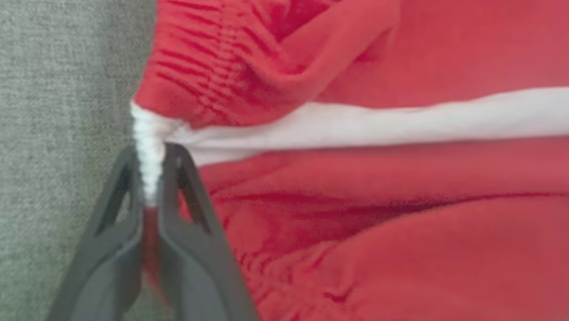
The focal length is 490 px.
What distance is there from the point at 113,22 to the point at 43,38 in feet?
0.069

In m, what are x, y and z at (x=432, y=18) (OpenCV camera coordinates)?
(0.040, -0.040, 0.152)

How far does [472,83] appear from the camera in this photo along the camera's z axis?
15.2 centimetres

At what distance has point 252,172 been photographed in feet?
0.399

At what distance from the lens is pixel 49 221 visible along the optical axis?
0.102m

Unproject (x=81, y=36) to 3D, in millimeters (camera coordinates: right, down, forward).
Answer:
(-54, -34, 123)

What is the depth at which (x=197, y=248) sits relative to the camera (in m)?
0.077

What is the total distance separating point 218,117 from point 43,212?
1.80 inches

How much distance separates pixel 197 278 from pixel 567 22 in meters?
0.143

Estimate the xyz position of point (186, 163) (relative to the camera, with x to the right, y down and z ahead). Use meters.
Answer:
(-0.019, 0.000, 0.096)

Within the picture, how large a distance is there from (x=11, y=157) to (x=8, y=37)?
3.4 centimetres

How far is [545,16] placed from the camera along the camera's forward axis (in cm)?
16.3

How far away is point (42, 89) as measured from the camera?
11.2cm

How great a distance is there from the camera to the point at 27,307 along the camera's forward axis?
9.4 centimetres

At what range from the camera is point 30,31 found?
0.381 feet

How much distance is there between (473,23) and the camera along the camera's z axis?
0.156m
